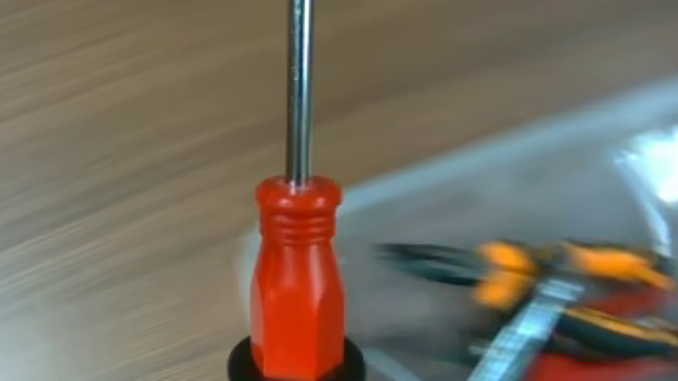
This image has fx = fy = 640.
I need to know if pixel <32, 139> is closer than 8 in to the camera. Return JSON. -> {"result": false}
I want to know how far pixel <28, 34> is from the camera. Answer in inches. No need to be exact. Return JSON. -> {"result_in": 14}
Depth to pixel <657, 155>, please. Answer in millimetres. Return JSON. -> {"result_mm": 396}
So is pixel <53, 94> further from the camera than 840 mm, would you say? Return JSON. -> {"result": false}
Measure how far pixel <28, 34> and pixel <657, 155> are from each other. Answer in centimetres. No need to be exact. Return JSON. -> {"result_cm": 38}
